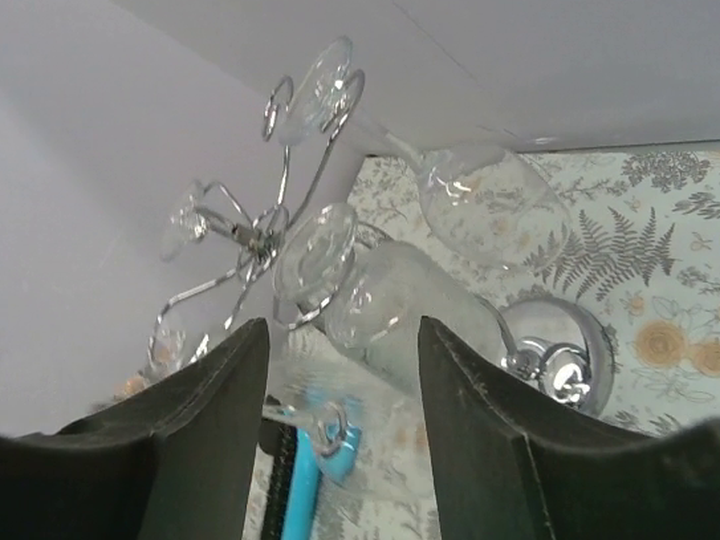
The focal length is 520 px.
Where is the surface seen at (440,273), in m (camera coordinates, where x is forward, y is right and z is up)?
(0.281, 0.043, -0.002)

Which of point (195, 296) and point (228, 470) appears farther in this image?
point (195, 296)

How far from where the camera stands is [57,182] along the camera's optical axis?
72.8cm

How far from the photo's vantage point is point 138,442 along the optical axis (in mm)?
62

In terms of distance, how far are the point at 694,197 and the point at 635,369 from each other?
161 millimetres

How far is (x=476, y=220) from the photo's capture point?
348 millimetres

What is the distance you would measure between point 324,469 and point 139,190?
490mm

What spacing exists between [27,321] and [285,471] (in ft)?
1.41

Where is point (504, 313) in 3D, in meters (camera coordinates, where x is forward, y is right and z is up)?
(0.552, 0.152, -0.046)

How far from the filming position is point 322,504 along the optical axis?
69.0cm

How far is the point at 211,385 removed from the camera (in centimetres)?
9.3

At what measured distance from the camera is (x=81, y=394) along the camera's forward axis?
0.79m

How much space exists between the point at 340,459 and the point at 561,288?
13.70 inches

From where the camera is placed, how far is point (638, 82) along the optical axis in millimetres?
458

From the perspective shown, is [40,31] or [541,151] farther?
[40,31]

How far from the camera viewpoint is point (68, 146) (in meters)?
0.73

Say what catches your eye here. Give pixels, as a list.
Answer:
- wine glass [480,203]

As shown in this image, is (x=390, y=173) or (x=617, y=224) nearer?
(x=617, y=224)
